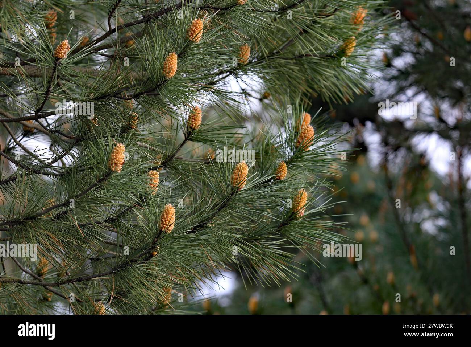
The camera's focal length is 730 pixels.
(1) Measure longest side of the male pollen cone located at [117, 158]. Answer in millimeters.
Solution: I make the male pollen cone located at [117, 158] about 44 mm.
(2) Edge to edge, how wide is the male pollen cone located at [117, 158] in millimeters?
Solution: It's about 23 mm across.
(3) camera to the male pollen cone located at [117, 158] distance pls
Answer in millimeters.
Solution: 1153 mm from the camera.
